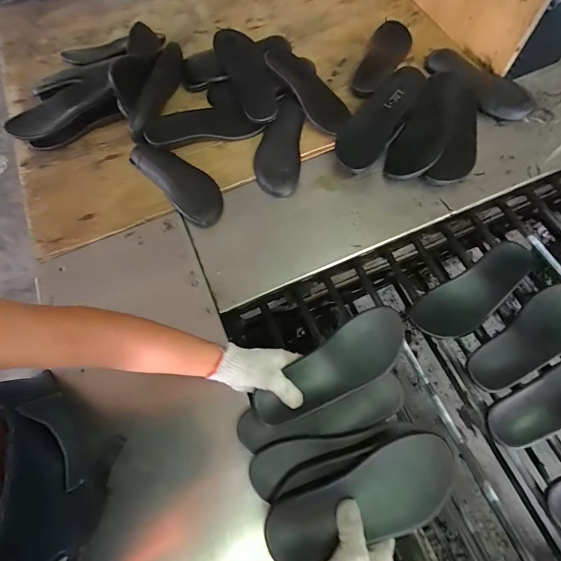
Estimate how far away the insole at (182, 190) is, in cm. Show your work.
Endpoints: (141, 142), (218, 220)
Real size ≈ 22.5 cm
Apparent size = sqrt((218 - 141)^2 + (220 - 142)^2) = 110 px
Focal length ≈ 350 px
Depth = focal length * real size / apparent size = 350 * 22.5 / 110 = 71.6 cm
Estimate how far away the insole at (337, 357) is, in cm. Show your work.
Endpoints: (260, 419), (403, 323)
Real size ≈ 25.3 cm
Apparent size = sqrt((403 - 260)^2 + (419 - 323)^2) = 172 px
Depth = focal length * real size / apparent size = 350 * 25.3 / 172 = 51.5 cm
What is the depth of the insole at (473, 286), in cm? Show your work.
Endpoints: (420, 330), (532, 253)
Real size ≈ 24.1 cm
Apparent size = sqrt((532 - 420)^2 + (330 - 253)^2) = 136 px
Depth = focal length * real size / apparent size = 350 * 24.1 / 136 = 62.0 cm
